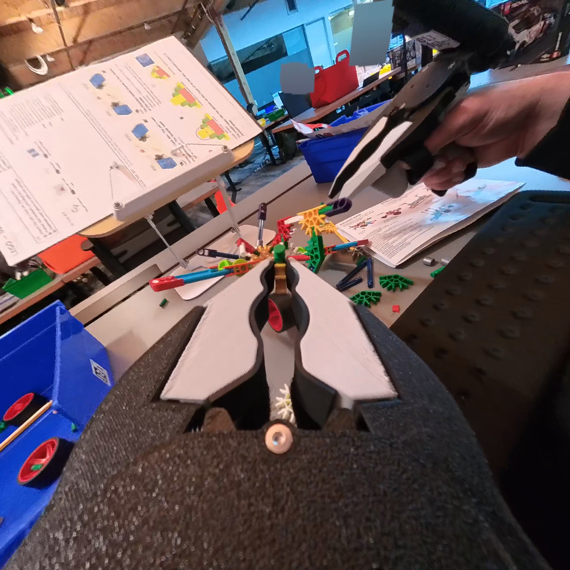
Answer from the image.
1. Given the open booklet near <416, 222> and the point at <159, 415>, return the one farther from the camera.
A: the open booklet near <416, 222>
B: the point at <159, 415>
A: the open booklet near <416, 222>
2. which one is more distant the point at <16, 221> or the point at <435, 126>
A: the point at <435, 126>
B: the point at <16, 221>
B: the point at <16, 221>
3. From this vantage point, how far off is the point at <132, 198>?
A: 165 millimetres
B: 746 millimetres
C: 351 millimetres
C: 351 millimetres
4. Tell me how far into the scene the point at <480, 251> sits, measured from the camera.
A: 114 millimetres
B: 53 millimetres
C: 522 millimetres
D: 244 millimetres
D: 244 millimetres
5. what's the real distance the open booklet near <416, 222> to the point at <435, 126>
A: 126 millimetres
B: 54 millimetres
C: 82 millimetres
A: 126 millimetres
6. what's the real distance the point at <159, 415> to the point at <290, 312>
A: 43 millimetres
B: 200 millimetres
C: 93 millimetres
B: 200 millimetres
